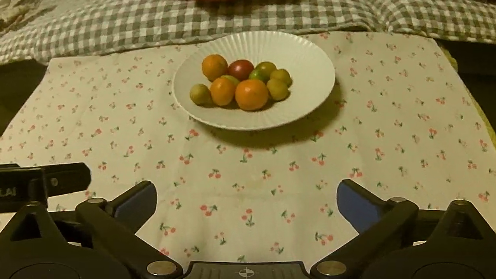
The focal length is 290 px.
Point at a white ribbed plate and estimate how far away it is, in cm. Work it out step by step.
Location: (308, 65)
Edges: (172, 84), (334, 76)
Span in pixels = √((334 - 172)² + (84 - 76)²) = 162 px
Physical span ≈ 21.0 cm
Distance = focal length · physical span / span in pixels = 290 · 21.0 / 162 = 37.6 cm
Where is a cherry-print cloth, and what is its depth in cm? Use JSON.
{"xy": [399, 126], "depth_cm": 33.0}
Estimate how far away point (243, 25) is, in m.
0.500
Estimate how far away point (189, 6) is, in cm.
52.5
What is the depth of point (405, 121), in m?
0.334
